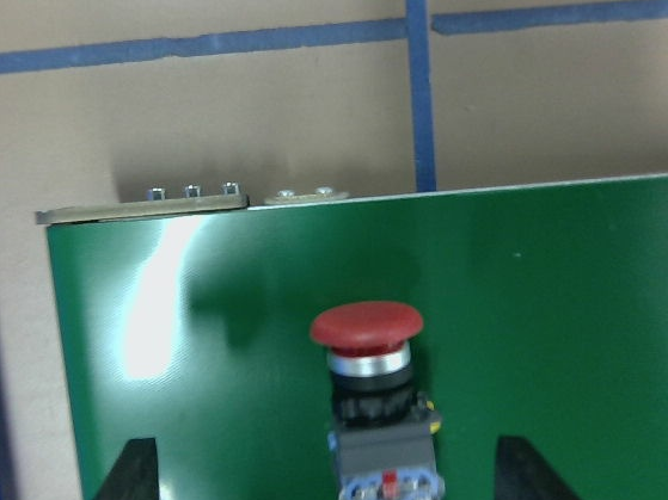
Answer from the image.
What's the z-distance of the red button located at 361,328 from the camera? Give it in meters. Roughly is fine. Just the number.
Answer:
0.20
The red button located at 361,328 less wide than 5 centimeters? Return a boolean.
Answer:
True
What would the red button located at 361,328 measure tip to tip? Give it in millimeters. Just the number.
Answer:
43
